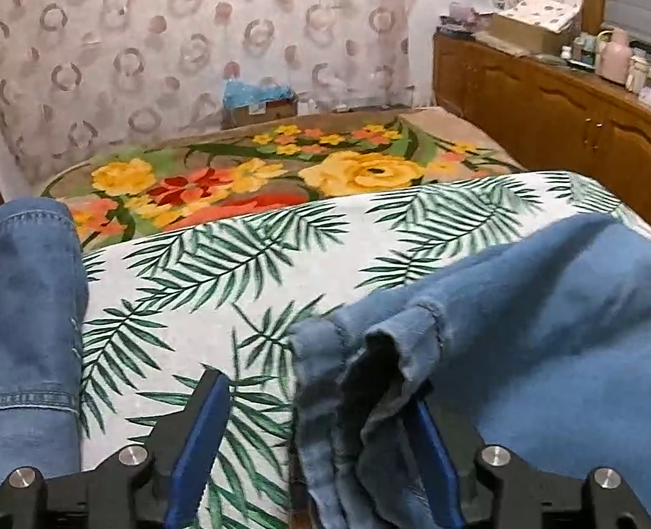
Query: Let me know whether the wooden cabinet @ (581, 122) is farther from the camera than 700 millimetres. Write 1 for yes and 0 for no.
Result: 1
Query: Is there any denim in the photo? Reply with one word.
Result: Yes
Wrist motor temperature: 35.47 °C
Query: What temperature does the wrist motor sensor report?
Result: The wrist motor sensor reports 35.47 °C.
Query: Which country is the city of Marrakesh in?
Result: Marrakesh is in Morocco.
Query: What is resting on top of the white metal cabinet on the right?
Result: The cabinet on the right is brown wood, not white metal, and it has a pink container and various other items on top.
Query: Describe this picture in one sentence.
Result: A two-fingered gripper is held over blue denim clothing lying on a white cloth with green leaves, with a floral-covered surface, a curtain and a wooden cabinet behind.
